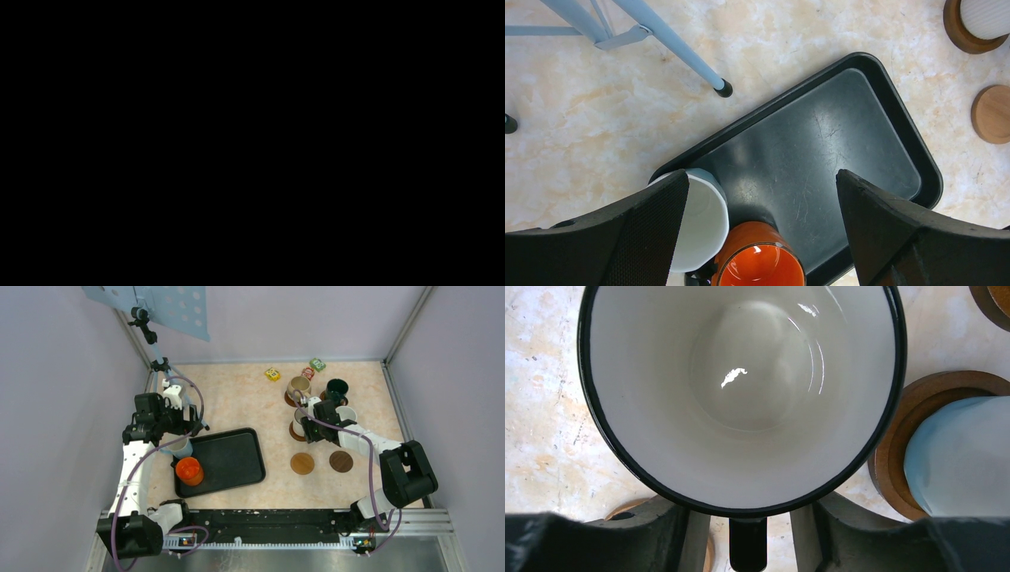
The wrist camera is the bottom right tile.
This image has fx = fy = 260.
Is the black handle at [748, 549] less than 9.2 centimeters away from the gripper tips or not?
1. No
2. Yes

2

